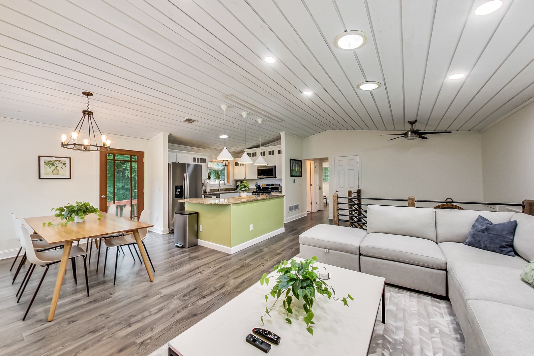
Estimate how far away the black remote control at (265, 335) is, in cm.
111.8
